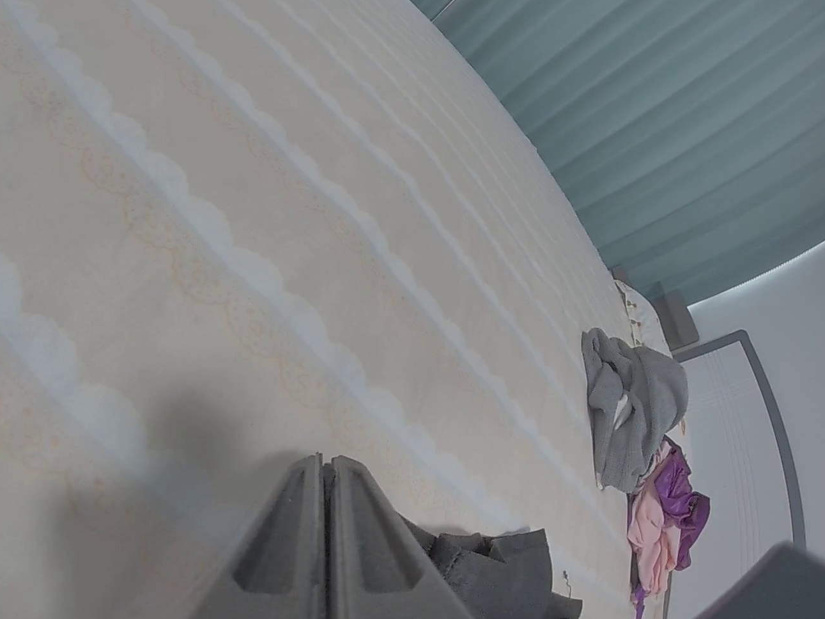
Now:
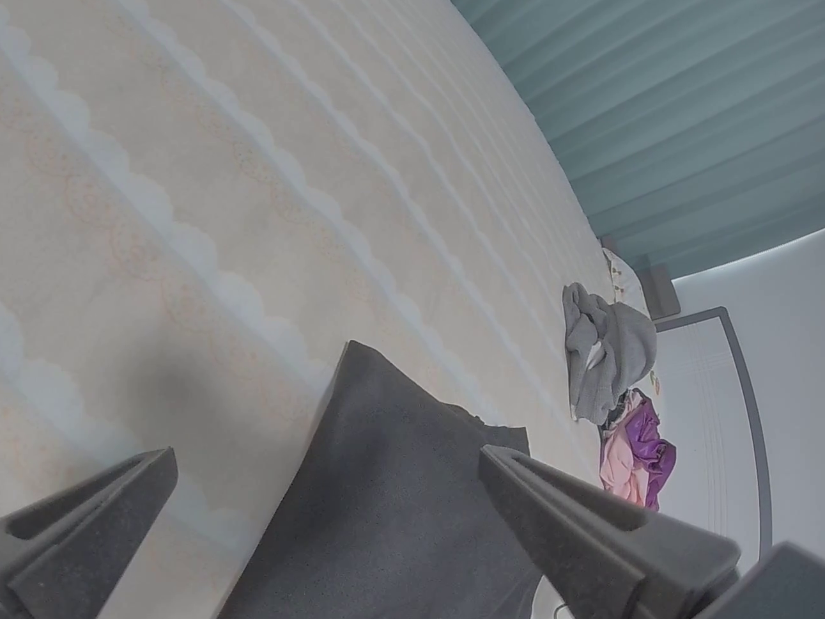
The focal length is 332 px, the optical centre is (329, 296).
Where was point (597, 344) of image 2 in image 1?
[623, 398]
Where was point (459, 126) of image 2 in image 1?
[454, 160]
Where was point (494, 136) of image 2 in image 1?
[496, 169]
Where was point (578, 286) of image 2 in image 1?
[597, 332]
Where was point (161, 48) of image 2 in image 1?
[58, 81]
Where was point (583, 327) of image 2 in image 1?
[606, 379]
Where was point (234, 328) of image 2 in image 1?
[98, 467]
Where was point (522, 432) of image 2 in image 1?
[540, 536]
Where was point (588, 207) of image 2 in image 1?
[597, 238]
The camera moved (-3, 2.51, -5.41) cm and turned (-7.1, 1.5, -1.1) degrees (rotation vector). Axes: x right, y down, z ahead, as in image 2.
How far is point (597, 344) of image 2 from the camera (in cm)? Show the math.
Same point in image 1: (623, 398)
Lens distortion: too large to triangulate
Depth by eye ≈ 39.5 cm
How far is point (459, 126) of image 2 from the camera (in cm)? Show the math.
Same point in image 1: (454, 160)
Lens distortion: too large to triangulate
Depth by eye ≈ 36.5 cm
